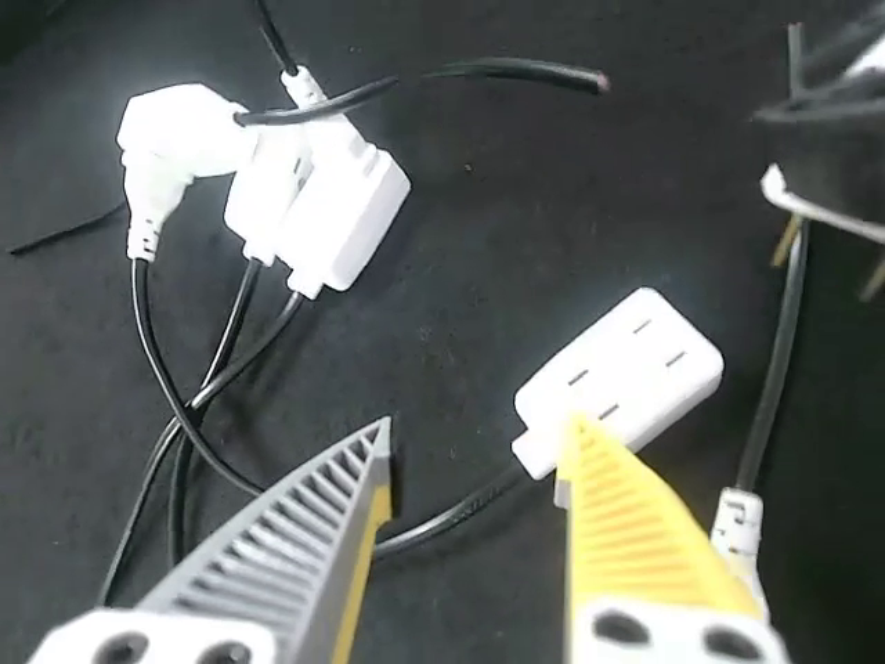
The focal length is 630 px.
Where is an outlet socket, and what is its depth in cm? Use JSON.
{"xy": [622, 372], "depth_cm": 16.5}
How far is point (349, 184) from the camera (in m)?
0.220
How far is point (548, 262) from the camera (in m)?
0.205
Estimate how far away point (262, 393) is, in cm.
22.7
